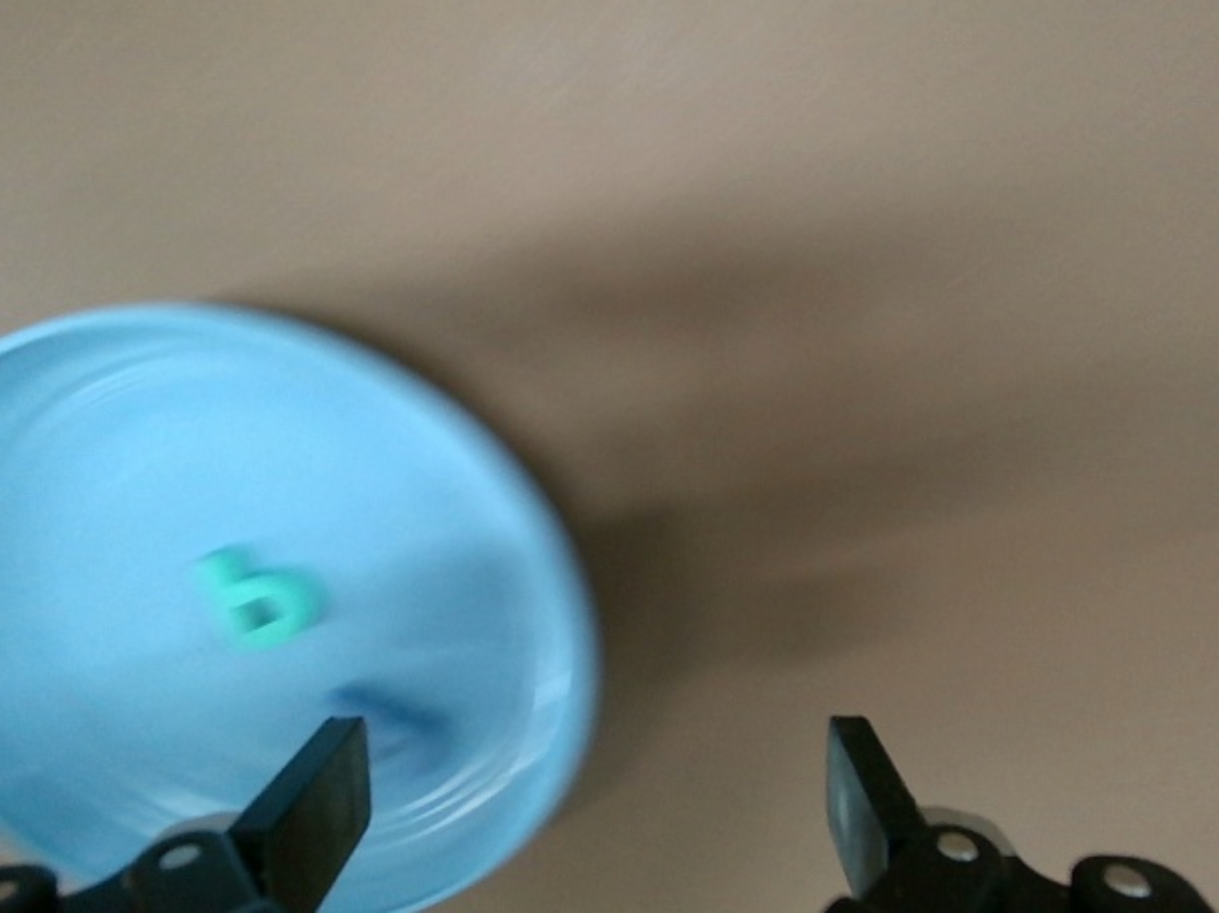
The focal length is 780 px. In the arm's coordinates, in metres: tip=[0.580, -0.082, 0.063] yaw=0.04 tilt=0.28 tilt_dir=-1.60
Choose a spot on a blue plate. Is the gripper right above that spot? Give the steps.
Blue plate: at (266, 539)
Going straight down, the gripper lands at: (617, 572)
Offset right in the image ≈ -0.097 m
Offset up in the image ≈ 0.016 m
Image right, in the arm's axes = (cos(yaw), sin(yaw)) = (cos(0.04), sin(0.04)) = (0.999, 0.040)
Image up, in the arm's axes = (-sin(yaw), cos(yaw)) = (-0.040, 0.999)
Move = offset right * image right + offset up * image up = -0.097 * (0.999, 0.040) + 0.016 * (-0.040, 0.999) = (-0.098, 0.012) m
Target = tip + move = (0.580, -0.082) + (-0.098, 0.012) = (0.482, -0.070) m
Length of the move = sqrt((-0.098)^2 + 0.012^2) = 0.099 m
Lined up (within 0.02 m)? 0.099 >= 0.02, so no
